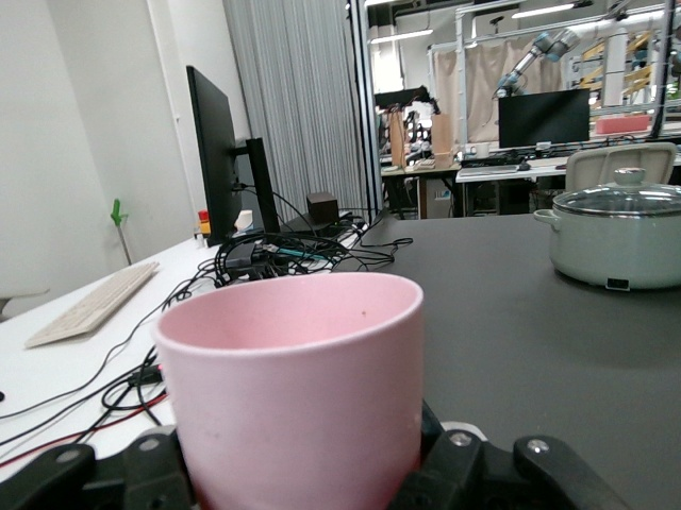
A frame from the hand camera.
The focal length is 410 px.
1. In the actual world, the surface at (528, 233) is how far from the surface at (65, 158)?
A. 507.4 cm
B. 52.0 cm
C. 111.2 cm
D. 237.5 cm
D. 237.5 cm
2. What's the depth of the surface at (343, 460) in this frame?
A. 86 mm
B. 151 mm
A. 86 mm
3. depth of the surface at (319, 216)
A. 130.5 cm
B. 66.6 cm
A. 130.5 cm
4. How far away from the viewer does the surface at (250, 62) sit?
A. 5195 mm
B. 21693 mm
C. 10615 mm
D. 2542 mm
D. 2542 mm
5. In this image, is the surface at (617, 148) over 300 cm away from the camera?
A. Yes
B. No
B. No
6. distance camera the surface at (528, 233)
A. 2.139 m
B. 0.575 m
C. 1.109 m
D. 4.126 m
C. 1.109 m
